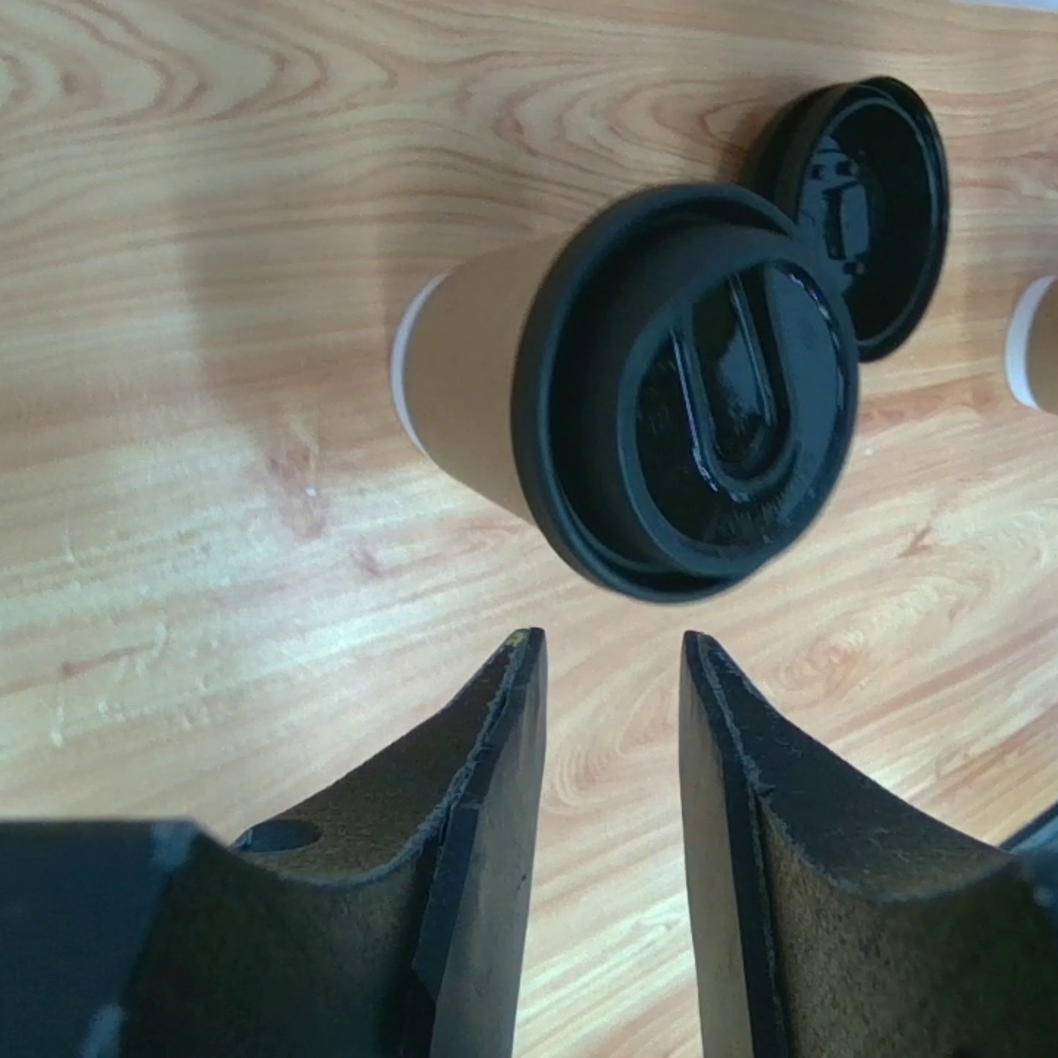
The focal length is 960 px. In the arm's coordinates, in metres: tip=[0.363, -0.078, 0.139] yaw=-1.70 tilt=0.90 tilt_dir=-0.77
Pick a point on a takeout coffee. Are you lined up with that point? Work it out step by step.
Takeout coffee: pixel (657, 397)
Spot straight below the gripper: (312, 528)
Offset right in the image ~ 0.031 m
Offset up in the image ~ 0.039 m
Image right, in the arm's axes = (cos(yaw), sin(yaw)) = (cos(-1.70), sin(-1.70)) = (-0.129, -0.992)
Image up, in the arm's axes = (-sin(yaw), cos(yaw)) = (0.992, -0.129)
Move = offset right * image right + offset up * image up = 0.031 * (-0.129, -0.992) + 0.039 * (0.992, -0.129) = (0.035, -0.036) m
Target = tip + move = (0.363, -0.078) + (0.035, -0.036) = (0.398, -0.114) m
Distance to move = sqrt(0.035**2 + (-0.036)**2) = 0.050 m
Lined up (within 0.02 m)? 0.050 >= 0.02, so no
